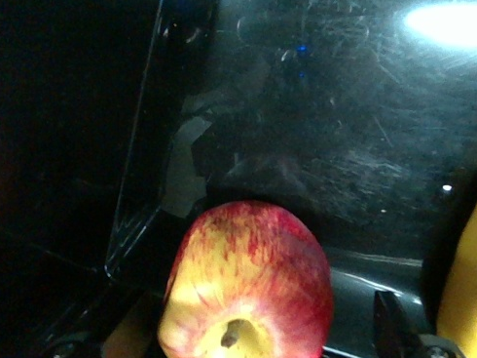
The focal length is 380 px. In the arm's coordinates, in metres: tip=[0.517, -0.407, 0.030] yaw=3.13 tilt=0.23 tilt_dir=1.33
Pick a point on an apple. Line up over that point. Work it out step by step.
Apple: at (242, 330)
Going straight down, the gripper lands at: (262, 310)
Error right in the image ≈ -0.003 m
Error up in the image ≈ 0.016 m (as if seen from straight overhead; perspective puts the point's pixel below the landing spot)
Image right, in the arm's axes = (cos(yaw), sin(yaw)) = (cos(3.13), sin(3.13)) = (-1.000, 0.012)
Image up, in the arm's axes = (-sin(yaw), cos(yaw)) = (-0.012, -1.000)
Move = error right × image right + error up × image up = -0.003 × (-1.000, 0.012) + 0.016 × (-0.012, -1.000) = (0.003, -0.016) m
Target = tip + move = (0.517, -0.407) + (0.003, -0.016) = (0.520, -0.423) m
Distance to move = √(0.003² + (-0.016)²) = 0.016 m
Lined up before moving (within 0.02 m)? 0.016 < 0.02, so yes
